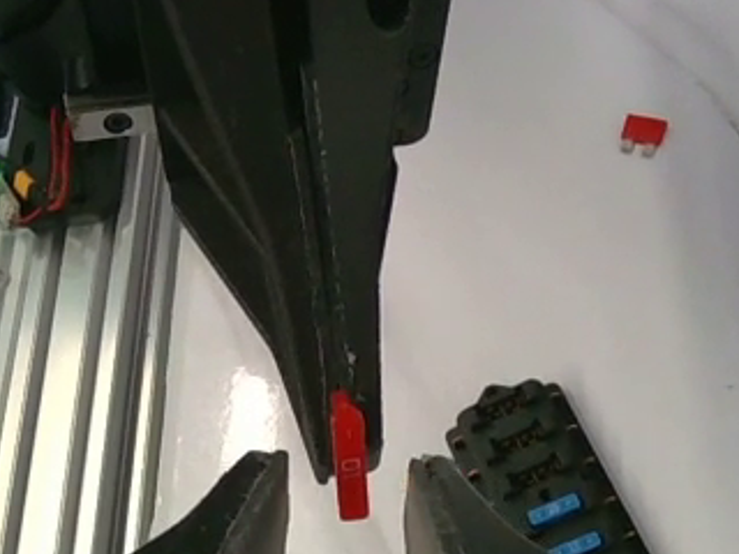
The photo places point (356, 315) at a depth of 155 mm.
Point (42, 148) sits 505 mm from the camera.
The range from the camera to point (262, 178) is 150 mm.
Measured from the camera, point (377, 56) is 150 mm away.
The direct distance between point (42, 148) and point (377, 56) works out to 401 mm.
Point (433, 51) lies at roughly 192 mm from the camera.
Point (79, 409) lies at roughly 432 mm from the camera.
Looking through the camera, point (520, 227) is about 421 mm away.
